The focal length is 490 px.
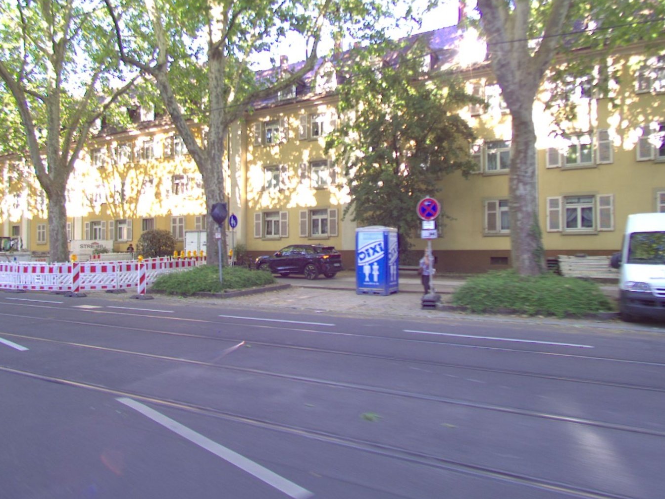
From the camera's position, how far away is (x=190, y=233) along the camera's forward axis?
29.4 meters

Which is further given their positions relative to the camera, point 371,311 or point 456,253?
point 456,253

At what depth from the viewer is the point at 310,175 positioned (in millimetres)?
29947

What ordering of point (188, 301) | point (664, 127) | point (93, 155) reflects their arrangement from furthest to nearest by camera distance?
point (93, 155)
point (664, 127)
point (188, 301)

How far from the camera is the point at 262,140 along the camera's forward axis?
31.5 meters

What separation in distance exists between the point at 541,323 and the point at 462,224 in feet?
50.9

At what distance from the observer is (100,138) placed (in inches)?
1470

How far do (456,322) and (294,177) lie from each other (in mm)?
21119

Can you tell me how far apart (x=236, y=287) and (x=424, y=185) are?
13555 mm

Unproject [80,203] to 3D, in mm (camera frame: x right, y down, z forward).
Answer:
(-20765, -3620, 39233)

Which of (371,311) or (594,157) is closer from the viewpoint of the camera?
(371,311)

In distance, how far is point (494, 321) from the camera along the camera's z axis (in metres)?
11.1

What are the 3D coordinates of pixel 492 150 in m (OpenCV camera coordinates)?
(7.98, -4.80, 25.25)

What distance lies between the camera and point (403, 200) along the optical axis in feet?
73.6

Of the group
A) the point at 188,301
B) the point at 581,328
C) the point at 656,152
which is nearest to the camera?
the point at 581,328

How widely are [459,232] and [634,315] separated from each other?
15.0m

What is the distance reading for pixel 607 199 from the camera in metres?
22.8

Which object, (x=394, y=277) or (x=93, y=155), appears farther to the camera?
(x=93, y=155)

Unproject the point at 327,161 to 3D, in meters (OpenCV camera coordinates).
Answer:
(-0.35, -5.08, 29.28)

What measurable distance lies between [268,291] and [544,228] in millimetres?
9315

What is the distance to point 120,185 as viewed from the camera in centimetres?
3700

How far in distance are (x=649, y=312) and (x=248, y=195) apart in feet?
82.4

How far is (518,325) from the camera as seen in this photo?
10183 mm
